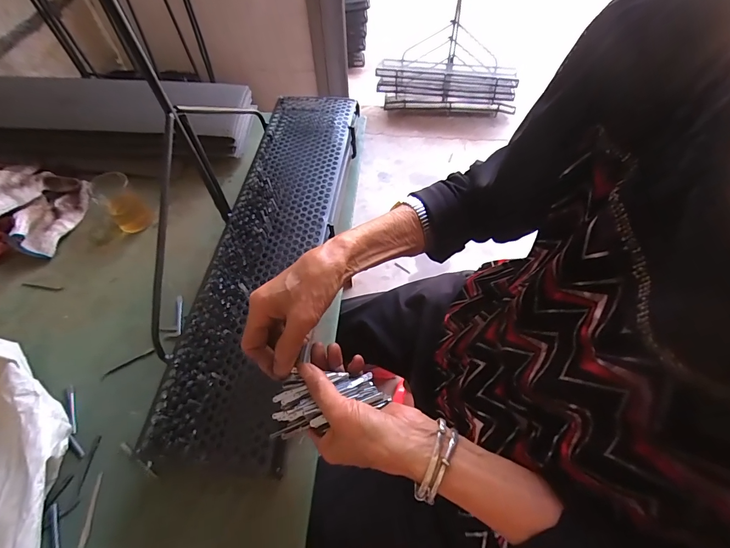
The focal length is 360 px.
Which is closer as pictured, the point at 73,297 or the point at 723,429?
the point at 723,429

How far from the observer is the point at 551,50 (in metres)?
1.61

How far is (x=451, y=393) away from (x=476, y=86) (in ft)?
5.21

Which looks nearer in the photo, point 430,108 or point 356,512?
point 356,512

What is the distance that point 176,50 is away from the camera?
1.25m

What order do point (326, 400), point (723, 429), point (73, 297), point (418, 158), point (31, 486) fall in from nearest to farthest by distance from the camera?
point (723, 429)
point (326, 400)
point (31, 486)
point (73, 297)
point (418, 158)

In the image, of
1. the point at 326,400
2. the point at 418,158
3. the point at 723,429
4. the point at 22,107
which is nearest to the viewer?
the point at 723,429

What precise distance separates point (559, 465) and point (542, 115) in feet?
0.95

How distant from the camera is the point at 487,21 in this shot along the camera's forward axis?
149.6 centimetres

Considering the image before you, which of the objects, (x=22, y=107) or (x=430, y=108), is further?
(x=430, y=108)

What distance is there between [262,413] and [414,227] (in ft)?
0.83

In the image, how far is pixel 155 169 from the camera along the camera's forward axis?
25.45 inches

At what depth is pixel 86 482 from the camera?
0.39m

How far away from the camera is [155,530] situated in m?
0.37

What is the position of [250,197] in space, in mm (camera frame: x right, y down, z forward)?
(-162, -107, 503)

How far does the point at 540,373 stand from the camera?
0.28 meters

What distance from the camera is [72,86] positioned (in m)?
0.64

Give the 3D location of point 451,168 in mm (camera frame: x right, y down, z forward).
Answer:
(387, -468, 1593)

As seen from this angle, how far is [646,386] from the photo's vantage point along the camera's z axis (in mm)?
193

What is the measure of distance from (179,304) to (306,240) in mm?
214

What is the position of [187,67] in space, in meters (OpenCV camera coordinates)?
(-0.674, -0.787, 1.363)

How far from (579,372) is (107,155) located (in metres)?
0.80

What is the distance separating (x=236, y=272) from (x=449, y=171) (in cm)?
133.9
